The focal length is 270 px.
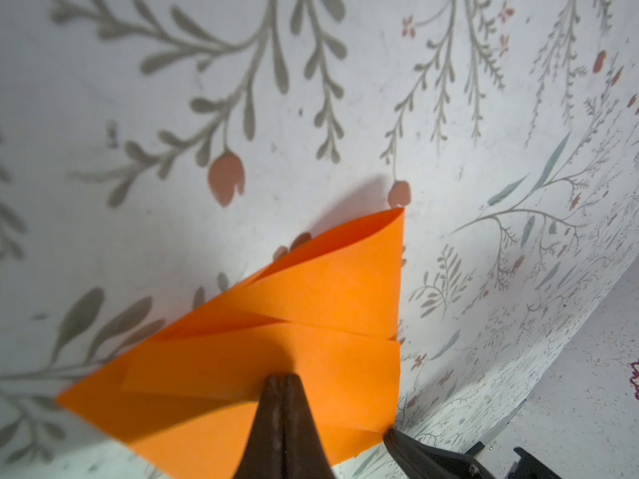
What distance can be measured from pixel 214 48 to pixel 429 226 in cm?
9.1

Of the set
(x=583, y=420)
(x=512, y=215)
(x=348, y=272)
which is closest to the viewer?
(x=348, y=272)

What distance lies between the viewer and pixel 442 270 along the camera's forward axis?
13.2cm

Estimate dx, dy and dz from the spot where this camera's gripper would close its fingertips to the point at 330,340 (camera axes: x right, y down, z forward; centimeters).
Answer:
(1.6, -1.7, 0.3)

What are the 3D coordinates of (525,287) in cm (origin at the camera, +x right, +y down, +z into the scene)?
(15.5, 3.4, 22.8)

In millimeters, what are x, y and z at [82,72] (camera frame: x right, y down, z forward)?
(-35, -23, 35)

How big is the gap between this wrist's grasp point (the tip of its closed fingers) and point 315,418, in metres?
0.037

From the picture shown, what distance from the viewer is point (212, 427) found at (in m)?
0.086

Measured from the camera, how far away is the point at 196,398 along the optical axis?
75 millimetres

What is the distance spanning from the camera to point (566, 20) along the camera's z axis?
0.100 m

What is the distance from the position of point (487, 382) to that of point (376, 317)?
30.0 centimetres

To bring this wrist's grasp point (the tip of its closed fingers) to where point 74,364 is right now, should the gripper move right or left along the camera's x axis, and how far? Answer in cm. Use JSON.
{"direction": "left", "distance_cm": 3.9}

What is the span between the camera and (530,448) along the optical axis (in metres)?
0.699

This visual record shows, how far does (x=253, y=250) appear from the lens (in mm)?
66

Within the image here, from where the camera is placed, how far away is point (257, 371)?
84 mm

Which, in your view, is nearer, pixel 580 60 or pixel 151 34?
pixel 151 34

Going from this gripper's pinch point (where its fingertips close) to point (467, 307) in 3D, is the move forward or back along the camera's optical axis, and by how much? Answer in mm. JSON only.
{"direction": "forward", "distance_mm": 82}

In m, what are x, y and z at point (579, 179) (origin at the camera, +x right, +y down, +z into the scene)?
(0.151, -0.033, 0.181)

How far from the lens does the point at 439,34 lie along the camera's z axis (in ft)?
0.232

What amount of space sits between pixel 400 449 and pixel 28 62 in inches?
9.25

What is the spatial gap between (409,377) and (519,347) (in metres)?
0.233

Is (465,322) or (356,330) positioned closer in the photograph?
(356,330)

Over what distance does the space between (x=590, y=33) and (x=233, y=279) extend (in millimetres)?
151

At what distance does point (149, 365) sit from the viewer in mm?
61

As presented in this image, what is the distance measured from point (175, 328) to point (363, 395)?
0.352 ft

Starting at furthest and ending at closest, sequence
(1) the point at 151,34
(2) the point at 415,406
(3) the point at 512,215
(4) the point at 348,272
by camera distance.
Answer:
(2) the point at 415,406, (3) the point at 512,215, (4) the point at 348,272, (1) the point at 151,34

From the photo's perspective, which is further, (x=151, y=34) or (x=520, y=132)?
(x=520, y=132)
